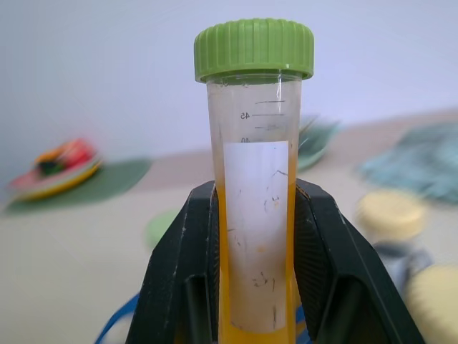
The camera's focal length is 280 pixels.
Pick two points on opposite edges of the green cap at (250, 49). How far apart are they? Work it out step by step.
Actual span ~ 3.2 cm
Edges: (193, 51), (313, 47)
Span in the image = sqrt((313 - 193)**2 + (51 - 47)**2) = 120 px
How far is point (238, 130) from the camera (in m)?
0.075
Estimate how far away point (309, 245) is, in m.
0.074
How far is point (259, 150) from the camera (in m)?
0.075
